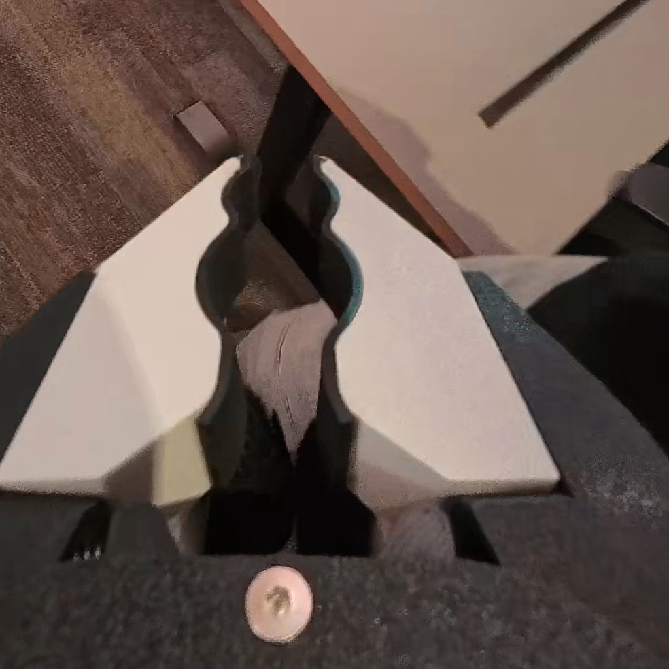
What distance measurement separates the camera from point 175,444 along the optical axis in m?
0.071

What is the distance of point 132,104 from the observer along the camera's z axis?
1.171m

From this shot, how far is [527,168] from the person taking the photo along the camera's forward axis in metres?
0.652

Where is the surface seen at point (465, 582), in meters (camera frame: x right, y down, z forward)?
(0.012, 0.022, 0.058)

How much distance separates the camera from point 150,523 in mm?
63

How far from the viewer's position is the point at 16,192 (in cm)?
107.6

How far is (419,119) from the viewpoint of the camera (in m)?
0.618

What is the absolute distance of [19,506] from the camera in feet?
0.209

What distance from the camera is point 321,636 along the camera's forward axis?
0.055 metres

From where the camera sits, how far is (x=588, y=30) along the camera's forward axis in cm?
71.5
